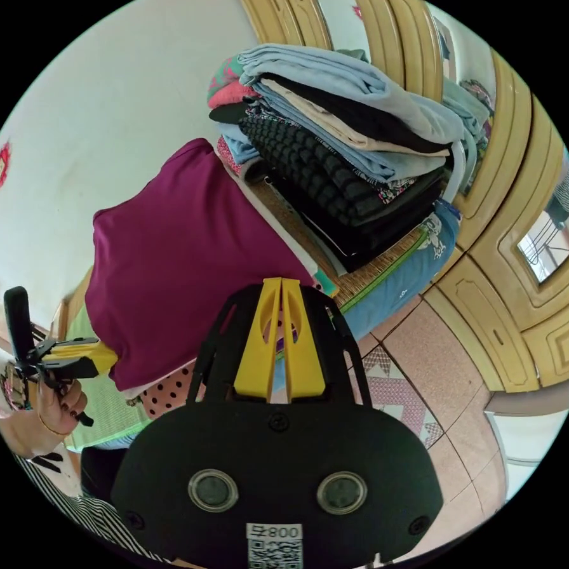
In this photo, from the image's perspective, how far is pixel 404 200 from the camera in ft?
0.79

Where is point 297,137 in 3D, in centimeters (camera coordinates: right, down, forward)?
(2.6, -25.1, 24.5)

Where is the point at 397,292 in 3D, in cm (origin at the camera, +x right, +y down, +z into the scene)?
(25.3, 1.7, 35.6)

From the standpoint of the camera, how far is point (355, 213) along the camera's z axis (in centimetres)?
23.5

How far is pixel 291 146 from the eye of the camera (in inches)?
10.44

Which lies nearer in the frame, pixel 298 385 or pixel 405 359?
pixel 298 385

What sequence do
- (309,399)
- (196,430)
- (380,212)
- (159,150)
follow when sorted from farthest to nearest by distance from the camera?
1. (159,150)
2. (380,212)
3. (309,399)
4. (196,430)

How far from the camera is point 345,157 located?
22.3 centimetres

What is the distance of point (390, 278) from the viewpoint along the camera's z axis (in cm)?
34.8

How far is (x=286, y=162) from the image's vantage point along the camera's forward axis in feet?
0.98

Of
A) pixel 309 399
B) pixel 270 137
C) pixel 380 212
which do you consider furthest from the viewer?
pixel 270 137

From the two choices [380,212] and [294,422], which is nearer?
[294,422]

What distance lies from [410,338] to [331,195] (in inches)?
34.75

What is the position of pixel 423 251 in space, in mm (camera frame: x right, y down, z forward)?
(344, -82, 361)

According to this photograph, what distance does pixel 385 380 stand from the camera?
697mm

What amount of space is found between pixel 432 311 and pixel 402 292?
28.26 inches

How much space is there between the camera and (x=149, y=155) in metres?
0.65

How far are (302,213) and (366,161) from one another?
20.2 centimetres

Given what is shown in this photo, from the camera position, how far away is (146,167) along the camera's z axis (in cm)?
69.4

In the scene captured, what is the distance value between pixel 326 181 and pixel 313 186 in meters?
0.03

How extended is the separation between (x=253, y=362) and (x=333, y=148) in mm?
306

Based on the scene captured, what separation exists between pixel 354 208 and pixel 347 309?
190 mm

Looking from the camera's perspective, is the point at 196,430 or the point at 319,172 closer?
the point at 196,430
